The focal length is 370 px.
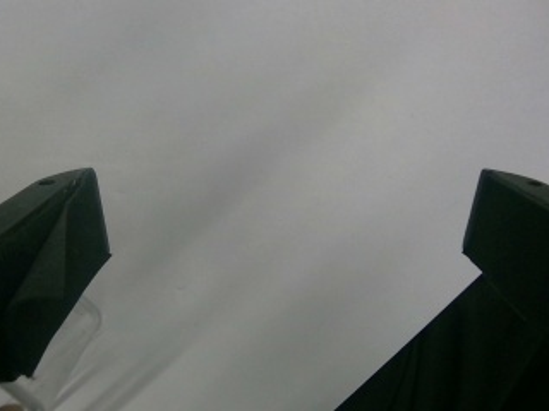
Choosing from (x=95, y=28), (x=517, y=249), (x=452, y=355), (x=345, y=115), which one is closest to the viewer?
(x=517, y=249)

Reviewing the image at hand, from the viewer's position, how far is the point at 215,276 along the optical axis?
0.622 feet

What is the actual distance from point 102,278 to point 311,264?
10.5 centimetres

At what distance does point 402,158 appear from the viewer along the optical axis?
0.202 m

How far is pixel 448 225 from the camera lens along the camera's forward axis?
21.2cm

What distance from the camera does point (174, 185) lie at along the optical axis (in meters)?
0.180

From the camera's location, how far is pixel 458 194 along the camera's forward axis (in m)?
0.211

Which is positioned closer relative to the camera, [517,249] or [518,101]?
[517,249]

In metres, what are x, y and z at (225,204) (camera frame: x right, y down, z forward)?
(-0.024, 0.000, 0.186)

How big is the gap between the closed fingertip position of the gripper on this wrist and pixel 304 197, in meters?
0.087

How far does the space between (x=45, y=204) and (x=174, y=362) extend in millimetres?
149

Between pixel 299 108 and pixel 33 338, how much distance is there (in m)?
0.153

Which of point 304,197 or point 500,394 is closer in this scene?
point 304,197

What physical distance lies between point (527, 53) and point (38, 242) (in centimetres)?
25.1

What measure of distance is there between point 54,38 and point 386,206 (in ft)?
0.591

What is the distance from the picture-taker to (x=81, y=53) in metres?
0.165

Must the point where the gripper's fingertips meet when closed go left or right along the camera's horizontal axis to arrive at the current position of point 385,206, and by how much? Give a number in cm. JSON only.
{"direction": "right", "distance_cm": 5.7}

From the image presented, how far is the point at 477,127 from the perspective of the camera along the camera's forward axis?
0.209m

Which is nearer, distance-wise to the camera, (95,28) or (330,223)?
(95,28)

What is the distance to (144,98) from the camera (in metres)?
0.173

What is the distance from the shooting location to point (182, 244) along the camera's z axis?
18.4cm

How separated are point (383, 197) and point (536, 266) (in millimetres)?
131

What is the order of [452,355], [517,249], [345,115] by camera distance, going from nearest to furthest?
[517,249]
[345,115]
[452,355]

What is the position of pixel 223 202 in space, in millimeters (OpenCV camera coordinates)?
(-25, -1, 186)

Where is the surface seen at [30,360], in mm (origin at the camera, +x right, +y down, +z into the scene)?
(-42, 27, 62)

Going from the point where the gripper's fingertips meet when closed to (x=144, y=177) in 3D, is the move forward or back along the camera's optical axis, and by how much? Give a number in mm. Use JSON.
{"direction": "forward", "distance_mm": 69}

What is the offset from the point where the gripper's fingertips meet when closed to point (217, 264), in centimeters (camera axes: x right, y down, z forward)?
(-3.2, 3.5, 8.1)
